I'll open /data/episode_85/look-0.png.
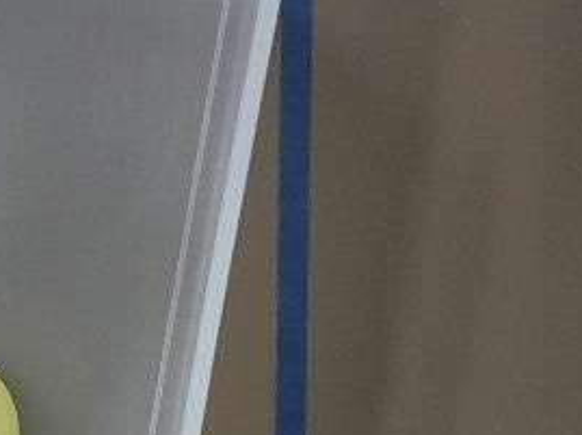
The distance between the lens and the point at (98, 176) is 32 centimetres.
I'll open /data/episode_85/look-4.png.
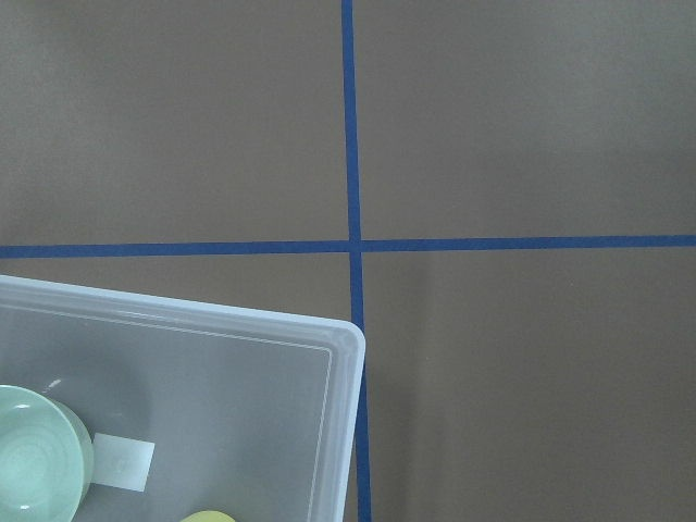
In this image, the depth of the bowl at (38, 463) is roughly 37 centimetres.
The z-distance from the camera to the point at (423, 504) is 38 centimetres.
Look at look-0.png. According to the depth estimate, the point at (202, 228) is 32 centimetres from the camera.
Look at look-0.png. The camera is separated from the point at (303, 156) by 32 centimetres.
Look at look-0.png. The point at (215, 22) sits 32 centimetres from the camera.
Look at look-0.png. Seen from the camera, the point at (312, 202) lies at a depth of 32 centimetres.
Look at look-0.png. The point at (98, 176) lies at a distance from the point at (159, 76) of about 4 centimetres.
